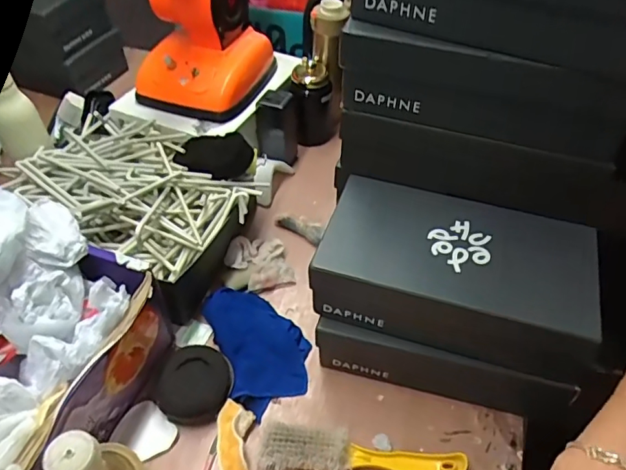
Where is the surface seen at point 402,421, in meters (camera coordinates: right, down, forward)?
(0.110, 0.228, 0.622)

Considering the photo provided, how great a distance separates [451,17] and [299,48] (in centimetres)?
61.2

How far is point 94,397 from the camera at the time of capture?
0.53 meters

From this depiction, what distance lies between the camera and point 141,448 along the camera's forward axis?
0.59 meters

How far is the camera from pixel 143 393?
0.65 meters

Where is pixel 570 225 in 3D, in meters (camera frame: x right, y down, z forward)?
(0.292, -0.011, 0.565)

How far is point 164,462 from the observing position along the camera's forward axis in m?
0.59

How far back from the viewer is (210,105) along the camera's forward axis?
0.80 m

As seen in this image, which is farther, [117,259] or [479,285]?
[117,259]

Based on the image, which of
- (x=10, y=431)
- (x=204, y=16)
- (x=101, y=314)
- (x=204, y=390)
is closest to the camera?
(x=10, y=431)

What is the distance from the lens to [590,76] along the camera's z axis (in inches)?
17.96

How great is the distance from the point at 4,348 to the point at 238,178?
0.36 m

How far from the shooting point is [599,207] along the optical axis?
961 mm

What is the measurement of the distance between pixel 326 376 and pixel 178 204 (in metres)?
0.31

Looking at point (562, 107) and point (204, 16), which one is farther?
point (204, 16)

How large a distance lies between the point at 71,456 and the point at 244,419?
220 millimetres

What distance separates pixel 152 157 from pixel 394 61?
0.40m

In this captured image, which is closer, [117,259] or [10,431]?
[10,431]

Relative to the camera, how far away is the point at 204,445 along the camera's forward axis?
599 mm

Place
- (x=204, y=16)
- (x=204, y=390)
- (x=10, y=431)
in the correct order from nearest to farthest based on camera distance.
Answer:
(x=10, y=431)
(x=204, y=390)
(x=204, y=16)

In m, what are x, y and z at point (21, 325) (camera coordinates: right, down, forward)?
(-0.289, 0.090, 0.524)

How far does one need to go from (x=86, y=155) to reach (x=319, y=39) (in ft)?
1.35

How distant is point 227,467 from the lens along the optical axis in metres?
0.56
